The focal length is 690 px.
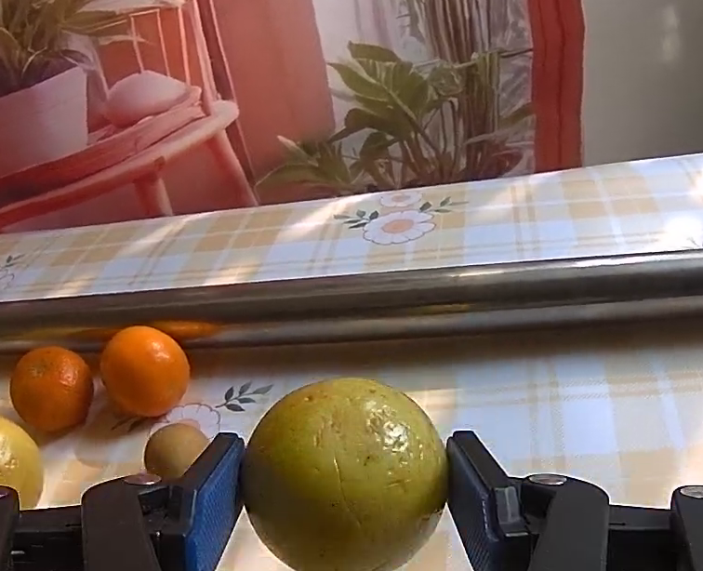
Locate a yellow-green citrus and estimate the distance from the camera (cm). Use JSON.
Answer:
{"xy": [346, 478], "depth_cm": 12.1}

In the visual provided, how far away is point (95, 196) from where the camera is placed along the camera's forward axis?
2.260ft

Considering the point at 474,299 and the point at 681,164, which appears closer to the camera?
the point at 474,299

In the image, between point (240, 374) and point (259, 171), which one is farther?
point (259, 171)

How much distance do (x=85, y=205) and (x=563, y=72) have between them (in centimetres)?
63.2

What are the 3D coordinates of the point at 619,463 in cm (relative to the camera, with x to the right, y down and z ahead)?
(8.8, 5.8, 21.1)

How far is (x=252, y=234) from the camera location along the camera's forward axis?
0.40m

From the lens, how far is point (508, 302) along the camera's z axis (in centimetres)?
26.2

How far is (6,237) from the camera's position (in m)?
0.48

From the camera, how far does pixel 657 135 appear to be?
126.8 cm

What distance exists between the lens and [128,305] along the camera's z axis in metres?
0.30

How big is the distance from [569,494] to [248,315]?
206mm

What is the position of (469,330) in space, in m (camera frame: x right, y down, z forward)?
(0.046, 0.018, 0.270)

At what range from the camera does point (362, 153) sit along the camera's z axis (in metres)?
0.83

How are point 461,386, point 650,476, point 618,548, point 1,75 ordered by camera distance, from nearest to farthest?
point 618,548 < point 650,476 < point 461,386 < point 1,75

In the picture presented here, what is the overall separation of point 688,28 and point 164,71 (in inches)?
39.26

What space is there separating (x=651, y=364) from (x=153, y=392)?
0.19 metres

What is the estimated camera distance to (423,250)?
346 millimetres
